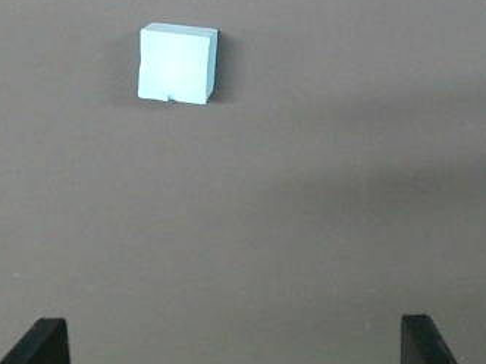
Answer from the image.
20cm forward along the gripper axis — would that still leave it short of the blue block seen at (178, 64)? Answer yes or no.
Yes

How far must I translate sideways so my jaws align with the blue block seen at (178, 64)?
From here, 7.3cm left.

